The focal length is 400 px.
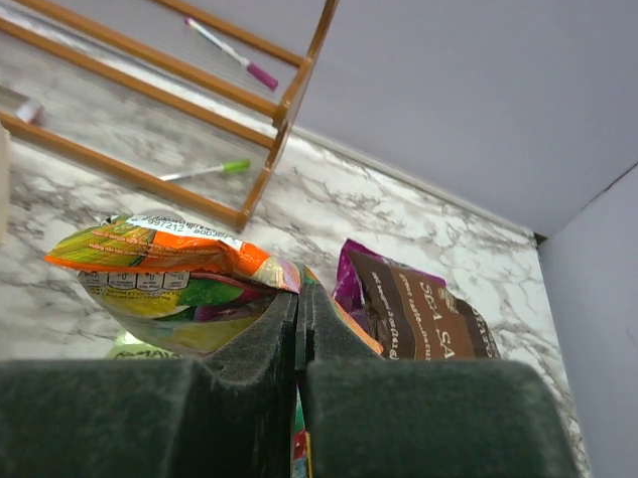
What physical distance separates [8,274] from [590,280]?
0.78m

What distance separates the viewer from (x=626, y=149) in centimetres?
61.7

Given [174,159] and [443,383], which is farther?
[174,159]

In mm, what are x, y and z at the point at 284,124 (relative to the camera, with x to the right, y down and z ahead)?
(-38, -129, 445)

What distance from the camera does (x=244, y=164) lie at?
0.55 m

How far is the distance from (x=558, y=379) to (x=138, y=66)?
777mm

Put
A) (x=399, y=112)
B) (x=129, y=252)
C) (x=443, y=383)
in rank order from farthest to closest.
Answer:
(x=399, y=112) → (x=129, y=252) → (x=443, y=383)

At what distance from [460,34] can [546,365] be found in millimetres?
477

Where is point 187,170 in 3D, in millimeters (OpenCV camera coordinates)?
(-177, -92, 535)

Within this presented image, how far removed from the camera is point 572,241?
2.300 feet

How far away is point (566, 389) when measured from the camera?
530mm

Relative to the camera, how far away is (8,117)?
0.46m

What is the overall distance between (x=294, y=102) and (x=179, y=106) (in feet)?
0.73

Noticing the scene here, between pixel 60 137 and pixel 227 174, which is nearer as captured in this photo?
pixel 60 137

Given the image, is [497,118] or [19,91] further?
[497,118]

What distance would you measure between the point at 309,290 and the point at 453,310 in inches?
13.30

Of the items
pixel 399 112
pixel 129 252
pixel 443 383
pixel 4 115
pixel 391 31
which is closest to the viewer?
pixel 443 383

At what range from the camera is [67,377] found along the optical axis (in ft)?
0.11

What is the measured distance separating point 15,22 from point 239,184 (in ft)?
1.33

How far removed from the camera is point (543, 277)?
0.73m

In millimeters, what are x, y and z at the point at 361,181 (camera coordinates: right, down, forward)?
(70, -95, 657)

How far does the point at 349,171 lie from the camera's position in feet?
2.18

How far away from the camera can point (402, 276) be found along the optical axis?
41.0 cm
